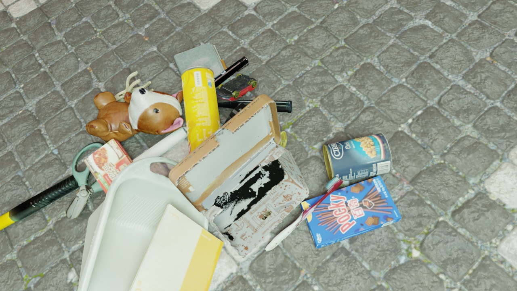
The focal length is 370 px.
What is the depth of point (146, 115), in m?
0.731
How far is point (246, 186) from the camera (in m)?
0.543
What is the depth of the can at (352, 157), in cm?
68.6
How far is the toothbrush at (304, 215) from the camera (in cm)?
65.9
